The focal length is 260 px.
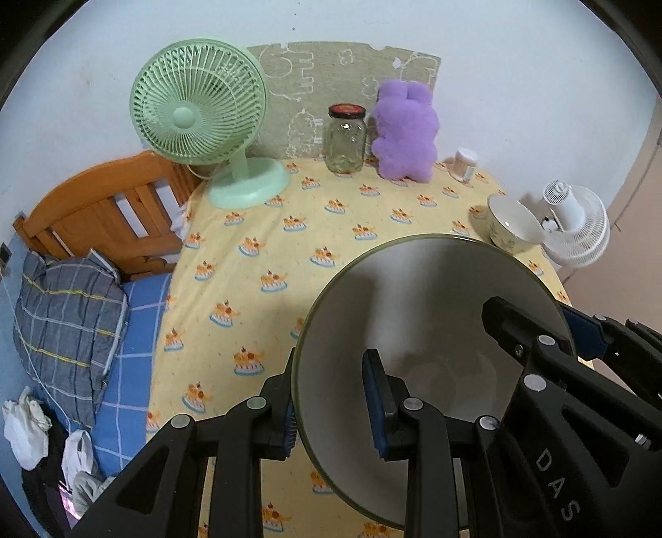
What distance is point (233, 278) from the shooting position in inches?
13.61

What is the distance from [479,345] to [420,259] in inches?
2.28

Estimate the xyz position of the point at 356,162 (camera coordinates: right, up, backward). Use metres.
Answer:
(0.046, 0.259, -0.473)

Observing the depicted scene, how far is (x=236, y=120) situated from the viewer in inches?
10.30

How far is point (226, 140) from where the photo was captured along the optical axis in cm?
28.9

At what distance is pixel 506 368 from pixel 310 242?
32.9 cm

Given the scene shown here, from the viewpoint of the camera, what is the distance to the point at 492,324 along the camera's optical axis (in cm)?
9.8

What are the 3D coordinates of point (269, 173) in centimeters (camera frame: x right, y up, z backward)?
(-12.8, 23.1, -46.0)

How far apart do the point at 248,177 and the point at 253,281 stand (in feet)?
0.787

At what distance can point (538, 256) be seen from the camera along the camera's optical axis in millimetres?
397

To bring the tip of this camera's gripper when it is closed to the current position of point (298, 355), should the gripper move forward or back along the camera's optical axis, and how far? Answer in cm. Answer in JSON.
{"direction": "back", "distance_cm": 4.3}

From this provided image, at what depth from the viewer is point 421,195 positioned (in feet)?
1.527

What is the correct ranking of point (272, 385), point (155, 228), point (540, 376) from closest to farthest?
point (540, 376), point (272, 385), point (155, 228)

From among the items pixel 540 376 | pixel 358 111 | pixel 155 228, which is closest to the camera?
pixel 540 376

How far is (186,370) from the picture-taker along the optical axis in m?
0.269

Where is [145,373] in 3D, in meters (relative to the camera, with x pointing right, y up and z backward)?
(-0.517, -0.233, -0.528)

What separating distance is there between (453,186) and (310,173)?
31.6cm

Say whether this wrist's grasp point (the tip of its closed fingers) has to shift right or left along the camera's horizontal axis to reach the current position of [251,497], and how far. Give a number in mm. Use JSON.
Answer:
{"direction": "left", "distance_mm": 18}

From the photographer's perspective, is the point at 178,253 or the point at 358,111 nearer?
the point at 358,111

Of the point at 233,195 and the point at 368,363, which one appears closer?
the point at 368,363

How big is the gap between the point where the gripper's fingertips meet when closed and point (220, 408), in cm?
20.4

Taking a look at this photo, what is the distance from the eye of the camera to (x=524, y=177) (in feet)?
1.925

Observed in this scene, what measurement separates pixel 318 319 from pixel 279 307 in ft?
0.785

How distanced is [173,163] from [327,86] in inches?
15.00

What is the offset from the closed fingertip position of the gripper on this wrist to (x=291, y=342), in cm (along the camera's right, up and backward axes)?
(-5.0, -2.9, -16.9)

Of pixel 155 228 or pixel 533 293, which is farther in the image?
pixel 155 228

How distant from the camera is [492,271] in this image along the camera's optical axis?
104mm
